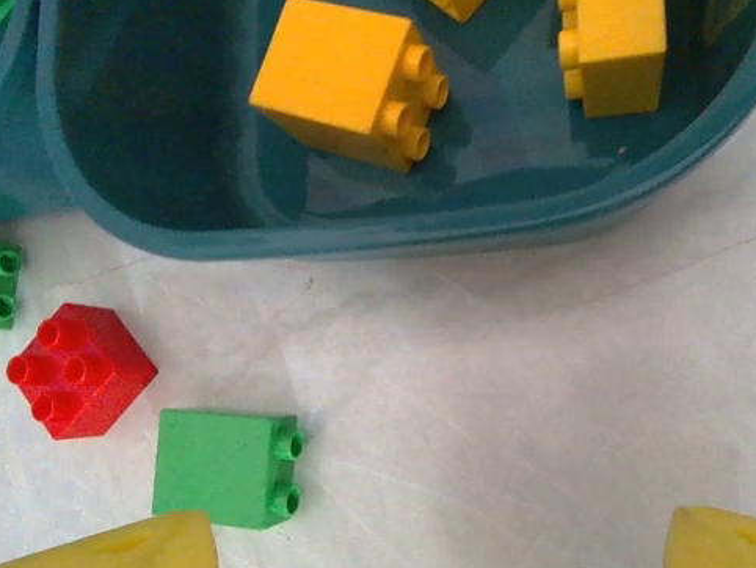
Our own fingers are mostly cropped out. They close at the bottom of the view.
How far must you still advance to be level with the red brick at (80,369)? Use centimetres.
9.4 cm
hand lined up w/ the red brick at (80,369) to within 5 cm?
no
Give the along-axis distance from the fingertip plane to the green brick at (228,468). Use centimetres.
6.9 cm
How much left-right adjustment before the fingers are lined up with the green brick at (228,468)? Use centimetres.
5.9 cm to the left
